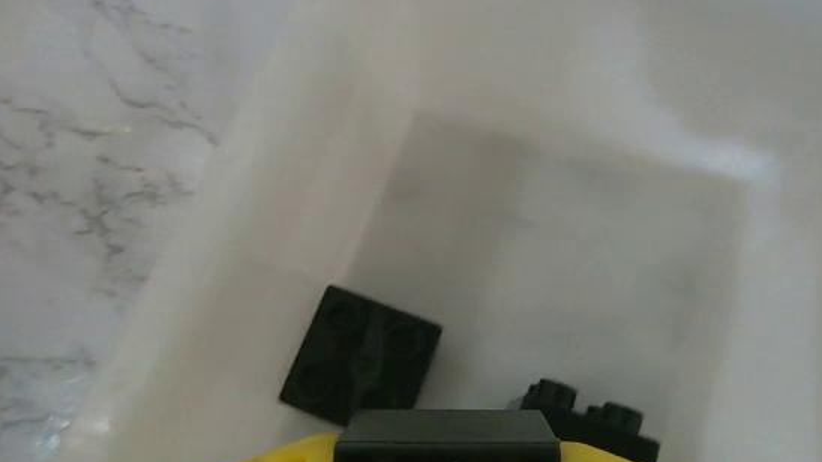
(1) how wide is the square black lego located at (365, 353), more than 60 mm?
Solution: no
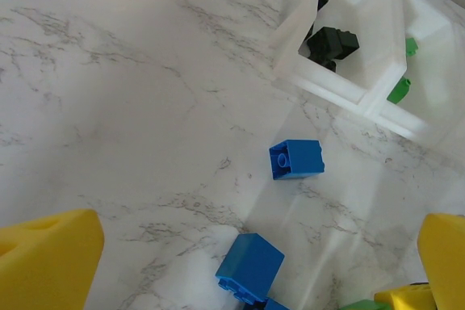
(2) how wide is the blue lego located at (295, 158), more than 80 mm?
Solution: no
